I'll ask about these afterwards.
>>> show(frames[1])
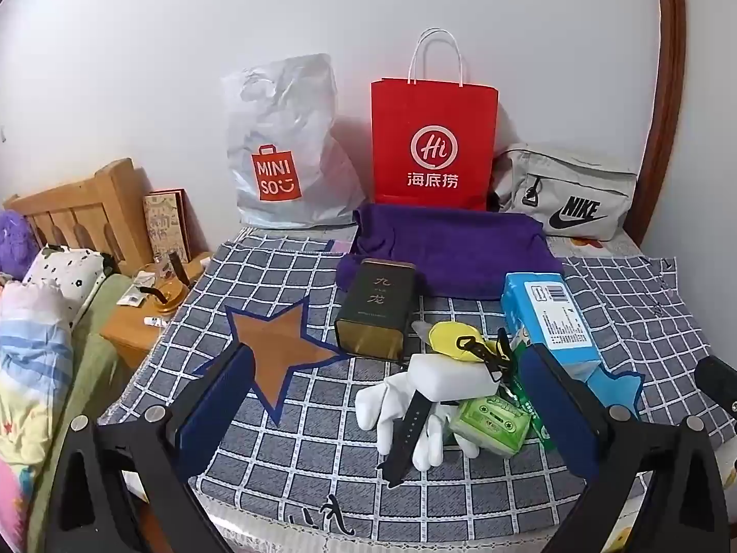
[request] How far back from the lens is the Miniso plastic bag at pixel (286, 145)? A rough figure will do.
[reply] Depth: 48 cm.
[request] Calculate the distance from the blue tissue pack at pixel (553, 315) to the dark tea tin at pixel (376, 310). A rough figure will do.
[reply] roughly 22 cm
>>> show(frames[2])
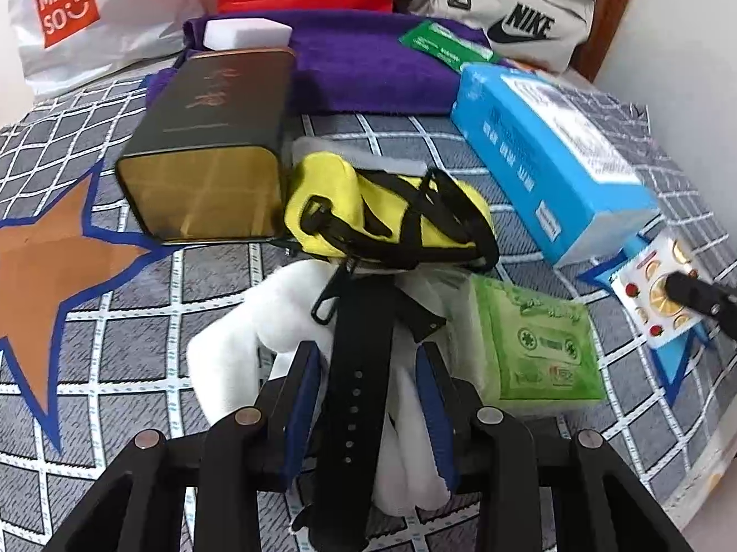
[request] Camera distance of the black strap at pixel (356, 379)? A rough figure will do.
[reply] I'd say 11 cm.
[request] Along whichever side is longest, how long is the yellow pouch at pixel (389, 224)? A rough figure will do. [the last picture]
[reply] Estimated 9 cm.
